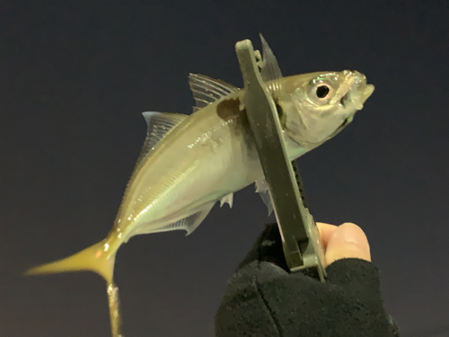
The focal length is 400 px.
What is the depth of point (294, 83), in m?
0.197
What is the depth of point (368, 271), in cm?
19.3
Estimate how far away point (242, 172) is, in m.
0.198
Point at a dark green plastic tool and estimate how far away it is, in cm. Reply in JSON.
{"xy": [280, 171], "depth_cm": 18.1}
